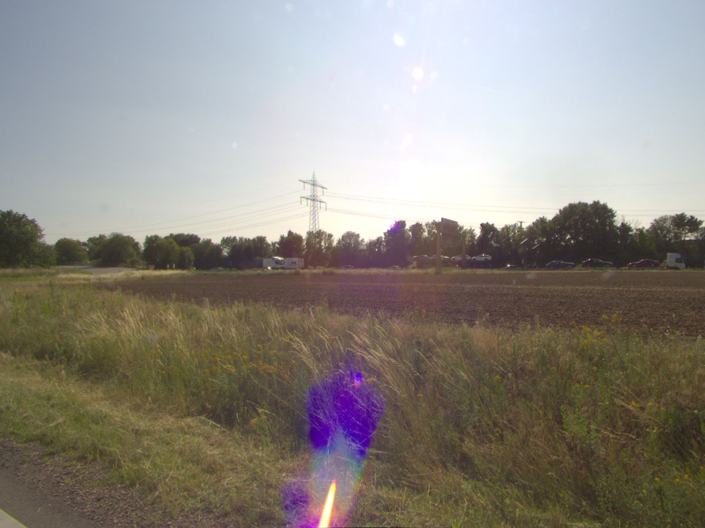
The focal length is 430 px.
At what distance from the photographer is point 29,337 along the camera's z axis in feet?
31.0

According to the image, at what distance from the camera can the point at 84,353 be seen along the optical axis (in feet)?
26.5

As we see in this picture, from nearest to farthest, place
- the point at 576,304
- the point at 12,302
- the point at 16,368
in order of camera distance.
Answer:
the point at 16,368 → the point at 576,304 → the point at 12,302

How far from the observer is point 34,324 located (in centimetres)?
1023

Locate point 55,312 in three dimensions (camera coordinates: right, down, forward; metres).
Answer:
(-7.49, 1.18, 11.28)

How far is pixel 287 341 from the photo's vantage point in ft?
20.5

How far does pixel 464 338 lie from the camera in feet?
21.2

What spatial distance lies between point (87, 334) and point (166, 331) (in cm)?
249

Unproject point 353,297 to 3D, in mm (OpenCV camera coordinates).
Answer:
(54, 1216, 16435)

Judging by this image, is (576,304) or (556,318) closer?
(556,318)

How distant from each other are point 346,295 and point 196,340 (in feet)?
34.4

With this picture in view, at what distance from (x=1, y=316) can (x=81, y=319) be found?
12.5ft

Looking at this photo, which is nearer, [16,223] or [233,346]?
[233,346]

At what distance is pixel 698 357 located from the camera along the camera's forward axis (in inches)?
183

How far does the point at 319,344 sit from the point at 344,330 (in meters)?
0.59

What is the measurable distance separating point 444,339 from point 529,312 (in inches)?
226

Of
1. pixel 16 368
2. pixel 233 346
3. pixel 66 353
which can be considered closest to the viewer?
pixel 233 346

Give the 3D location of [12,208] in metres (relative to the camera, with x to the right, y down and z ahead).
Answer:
(-58.57, -9.17, 77.70)

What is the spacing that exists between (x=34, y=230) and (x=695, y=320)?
309 ft

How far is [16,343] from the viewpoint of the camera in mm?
9659

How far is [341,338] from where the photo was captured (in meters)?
6.99

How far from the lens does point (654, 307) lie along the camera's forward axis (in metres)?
11.5

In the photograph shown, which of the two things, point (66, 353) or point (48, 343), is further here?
point (48, 343)
